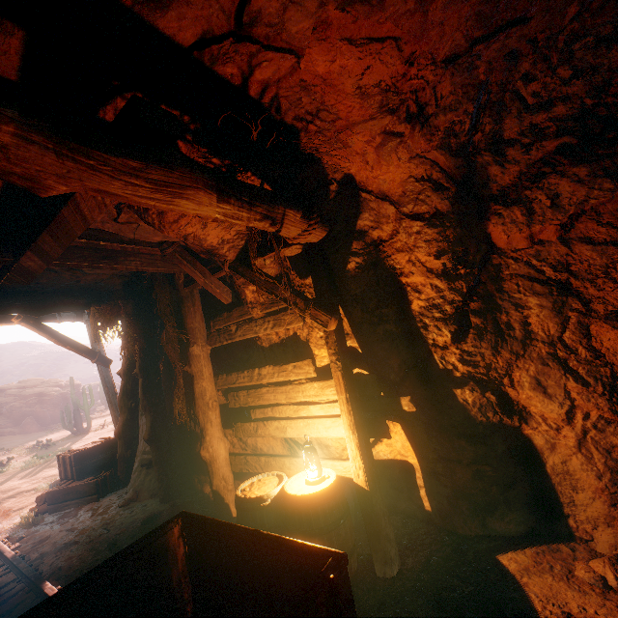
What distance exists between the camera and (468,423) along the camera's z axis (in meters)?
3.36

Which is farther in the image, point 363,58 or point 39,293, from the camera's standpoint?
point 39,293

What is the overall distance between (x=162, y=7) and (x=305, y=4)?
78 centimetres

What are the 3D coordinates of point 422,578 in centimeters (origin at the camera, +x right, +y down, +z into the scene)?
(116, 275, 315)

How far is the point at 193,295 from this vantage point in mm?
5164

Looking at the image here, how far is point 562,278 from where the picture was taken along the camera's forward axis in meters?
2.81

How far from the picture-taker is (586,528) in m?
3.04

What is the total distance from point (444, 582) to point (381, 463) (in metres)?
1.39

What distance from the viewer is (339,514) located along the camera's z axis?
10.4 ft

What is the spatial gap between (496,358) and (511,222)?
1344mm

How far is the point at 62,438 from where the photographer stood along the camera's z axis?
66.3 feet

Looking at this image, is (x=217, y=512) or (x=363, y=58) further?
(x=217, y=512)

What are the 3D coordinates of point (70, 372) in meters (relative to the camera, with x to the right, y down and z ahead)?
(-54.93, 14.60, 71.31)

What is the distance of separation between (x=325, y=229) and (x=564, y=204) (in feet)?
7.10

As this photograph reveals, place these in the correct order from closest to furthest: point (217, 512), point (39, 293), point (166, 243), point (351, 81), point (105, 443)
point (351, 81)
point (166, 243)
point (217, 512)
point (39, 293)
point (105, 443)

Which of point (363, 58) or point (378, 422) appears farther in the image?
point (378, 422)

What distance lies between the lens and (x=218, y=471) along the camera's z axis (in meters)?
4.83

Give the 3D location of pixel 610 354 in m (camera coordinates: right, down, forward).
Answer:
(2.64, 0.40, 2.70)

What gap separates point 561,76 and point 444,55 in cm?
110

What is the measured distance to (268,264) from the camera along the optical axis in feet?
14.3

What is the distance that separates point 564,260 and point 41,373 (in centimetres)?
9250

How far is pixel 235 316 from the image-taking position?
4848 millimetres

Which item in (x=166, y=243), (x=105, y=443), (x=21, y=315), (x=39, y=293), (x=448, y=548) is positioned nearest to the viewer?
(x=448, y=548)
